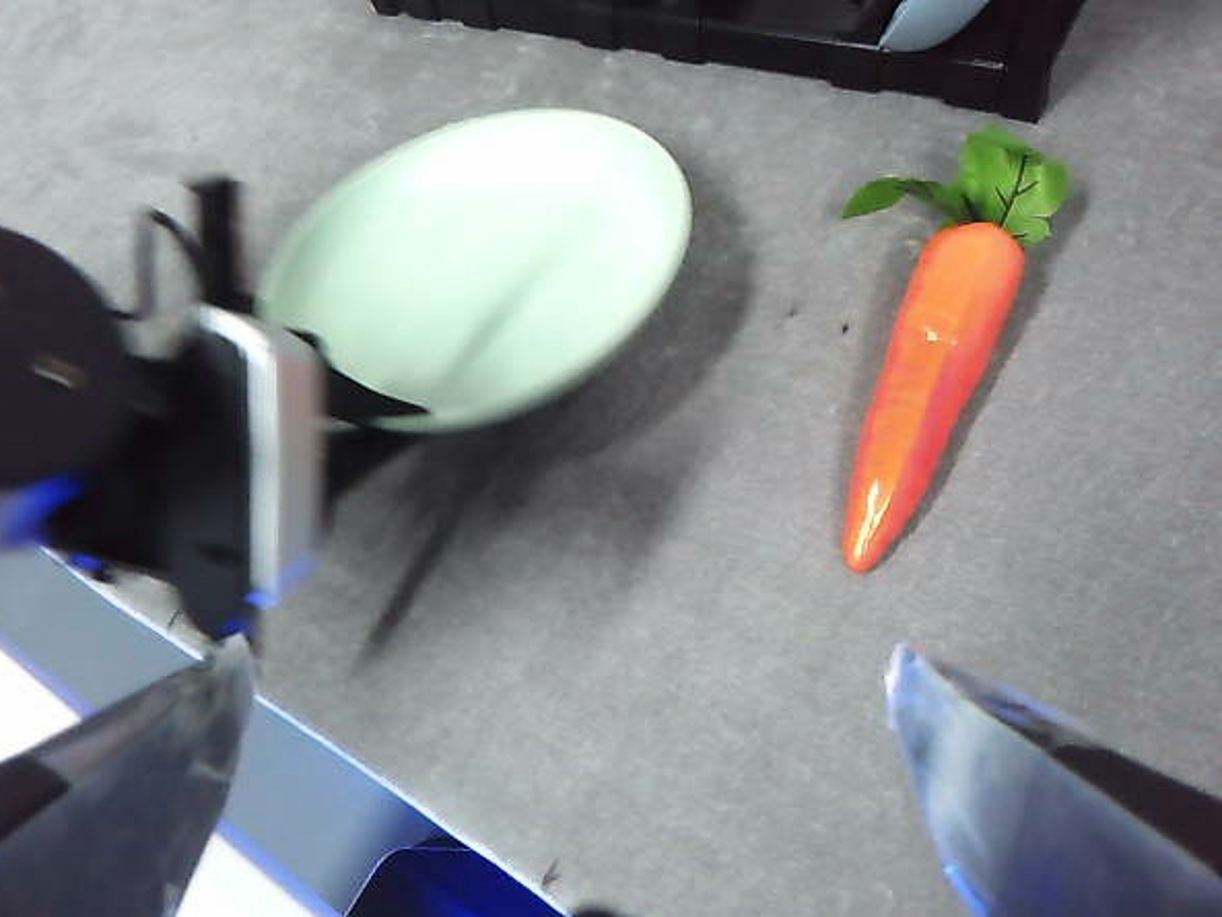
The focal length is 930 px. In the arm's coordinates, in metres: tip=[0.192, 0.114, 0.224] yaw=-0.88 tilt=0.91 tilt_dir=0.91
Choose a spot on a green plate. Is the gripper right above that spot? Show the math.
Green plate: pixel (487, 262)
Spot straight below the gripper: (738, 868)
Gap right in the image ≈ -0.097 m
Gap up in the image ≈ 0.271 m
Image right, in the arm's axes = (cos(yaw), sin(yaw)) = (cos(-0.88), sin(-0.88)) = (0.637, -0.771)
Image up, in the arm's axes = (-sin(yaw), cos(yaw)) = (0.771, 0.637)
Move = gap right · image right + gap up · image up = -0.097 · (0.637, -0.771) + 0.271 · (0.771, 0.637) = (0.147, 0.247) m
Goal = tip + move = (0.192, 0.114) + (0.147, 0.247) = (0.339, 0.361) m
Length of the move = √(0.147² + 0.247²) = 0.287 m
Lined up (within 0.02 m)? 0.287 ≥ 0.02, so no
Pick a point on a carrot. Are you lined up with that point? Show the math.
Carrot: pixel (1004, 196)
Spot straight below the gripper: (738, 868)
Gap right in the image ≈ 0.125 m
Gap up in the image ≈ 0.238 m
Image right, in the arm's axes = (cos(yaw), sin(yaw)) = (cos(-0.88), sin(-0.88)) = (0.637, -0.771)
Image up, in the arm's axes = (-sin(yaw), cos(yaw)) = (0.771, 0.637)
Move = gap right · image right + gap up · image up = 0.125 · (0.637, -0.771) + 0.238 · (0.771, 0.637) = (0.263, 0.055) m
Goal = tip + move = (0.192, 0.114) + (0.263, 0.055) = (0.455, 0.169) m
Length of the move = √(0.263² + 0.055²) = 0.269 m
Lined up (within 0.02 m)? 0.269 ≥ 0.02, so no
